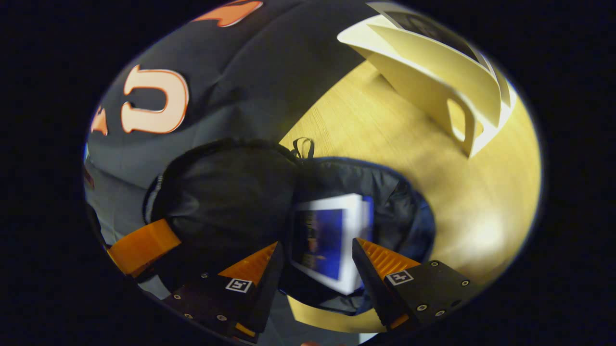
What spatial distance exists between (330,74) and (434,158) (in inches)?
15.16

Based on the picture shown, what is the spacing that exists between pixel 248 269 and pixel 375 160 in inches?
11.05

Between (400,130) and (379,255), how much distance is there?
0.827 ft

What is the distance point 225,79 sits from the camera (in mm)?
267

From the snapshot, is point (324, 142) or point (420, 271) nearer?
point (420, 271)

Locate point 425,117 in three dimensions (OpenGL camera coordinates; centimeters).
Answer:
(21.3, 12.2, -20.1)

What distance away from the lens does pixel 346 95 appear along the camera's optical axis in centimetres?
37.0

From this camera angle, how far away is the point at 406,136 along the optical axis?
232mm

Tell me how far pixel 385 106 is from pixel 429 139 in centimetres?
13.3

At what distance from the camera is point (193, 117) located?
0.326 metres

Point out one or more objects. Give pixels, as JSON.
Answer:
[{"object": "bookshelf", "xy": [433, 81]}, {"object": "book", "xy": [327, 240]}]

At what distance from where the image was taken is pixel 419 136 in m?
0.211

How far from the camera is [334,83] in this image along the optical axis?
1.327 ft

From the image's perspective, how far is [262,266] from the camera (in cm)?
9.3

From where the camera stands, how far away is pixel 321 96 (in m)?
0.447

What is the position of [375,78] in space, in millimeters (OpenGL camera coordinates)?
(177, 297, -302)

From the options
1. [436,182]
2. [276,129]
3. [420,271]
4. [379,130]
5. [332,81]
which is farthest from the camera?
[276,129]

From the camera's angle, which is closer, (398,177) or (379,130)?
(398,177)
